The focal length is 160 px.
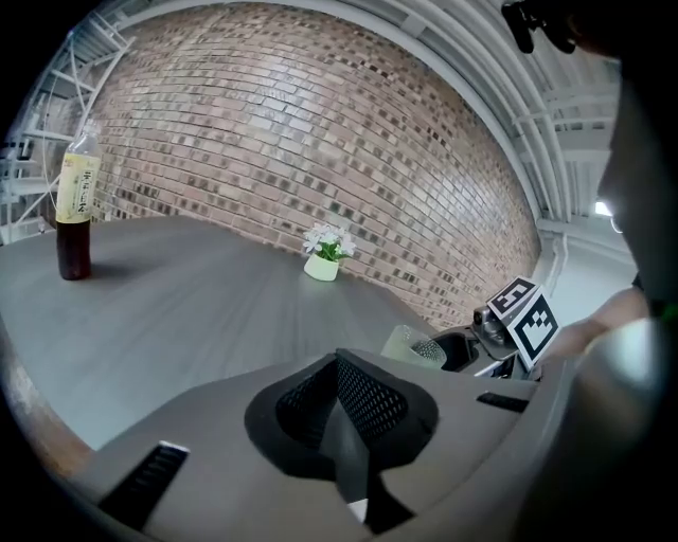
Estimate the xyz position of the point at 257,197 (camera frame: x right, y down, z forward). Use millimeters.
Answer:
(-375, -338, 660)

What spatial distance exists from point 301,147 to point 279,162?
126 millimetres

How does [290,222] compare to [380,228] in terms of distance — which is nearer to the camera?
[290,222]

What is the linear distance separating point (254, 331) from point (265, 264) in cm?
32.2

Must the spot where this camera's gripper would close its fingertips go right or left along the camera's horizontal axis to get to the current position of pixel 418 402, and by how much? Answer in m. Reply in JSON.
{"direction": "right", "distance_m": 0.020}

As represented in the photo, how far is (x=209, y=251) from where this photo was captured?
14.96 inches

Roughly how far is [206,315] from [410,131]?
1.18 m

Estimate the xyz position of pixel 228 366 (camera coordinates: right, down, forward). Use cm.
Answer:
(-12.5, 11.0, 14.3)

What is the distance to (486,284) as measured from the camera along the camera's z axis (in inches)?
50.41

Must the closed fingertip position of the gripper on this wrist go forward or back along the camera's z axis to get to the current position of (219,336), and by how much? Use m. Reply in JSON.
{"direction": "forward", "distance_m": 0.064}

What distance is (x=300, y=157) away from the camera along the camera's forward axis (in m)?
0.65

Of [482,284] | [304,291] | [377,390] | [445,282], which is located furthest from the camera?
[482,284]

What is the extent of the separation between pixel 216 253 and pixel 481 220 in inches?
65.96

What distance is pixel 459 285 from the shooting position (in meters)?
1.15

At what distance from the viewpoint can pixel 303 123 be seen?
59.3 centimetres

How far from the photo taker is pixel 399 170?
766mm

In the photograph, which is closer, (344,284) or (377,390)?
(377,390)

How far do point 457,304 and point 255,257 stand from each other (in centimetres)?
155.9

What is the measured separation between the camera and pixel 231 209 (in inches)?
25.40

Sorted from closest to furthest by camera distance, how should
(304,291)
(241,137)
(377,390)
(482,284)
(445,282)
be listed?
(377,390)
(304,291)
(241,137)
(445,282)
(482,284)

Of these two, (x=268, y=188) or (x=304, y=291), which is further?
(x=268, y=188)

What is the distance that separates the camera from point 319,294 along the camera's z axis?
45.3cm

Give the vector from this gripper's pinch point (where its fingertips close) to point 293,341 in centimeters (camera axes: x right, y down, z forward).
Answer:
(-7.9, 6.0, 12.5)

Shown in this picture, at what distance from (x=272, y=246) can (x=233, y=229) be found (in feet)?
0.69

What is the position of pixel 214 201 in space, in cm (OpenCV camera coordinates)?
(-58.9, -32.5, 61.2)

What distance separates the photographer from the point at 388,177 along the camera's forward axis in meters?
0.77

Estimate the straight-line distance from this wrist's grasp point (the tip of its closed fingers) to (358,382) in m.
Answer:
0.04
